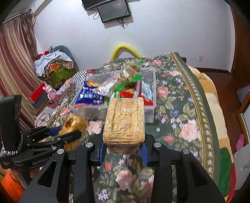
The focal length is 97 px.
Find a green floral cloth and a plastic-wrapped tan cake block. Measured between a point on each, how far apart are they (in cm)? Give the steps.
Green floral cloth: at (179, 109), depth: about 22.9 cm
Plastic-wrapped tan cake block: at (125, 120), depth: about 9.3 cm
Gap in the image plane: about 15.4 cm
Depth gap = 22.9 - 9.3 = 13.6 cm
Straight-line distance = sqrt(gap in the image plane^2 + depth gap^2) = sqrt(15.4^2 + 13.6^2) = 20.5 cm
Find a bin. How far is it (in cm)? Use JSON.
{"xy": [87, 110], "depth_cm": 26.6}
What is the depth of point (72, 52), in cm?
136.4
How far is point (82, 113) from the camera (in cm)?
28.6
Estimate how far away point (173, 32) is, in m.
0.924
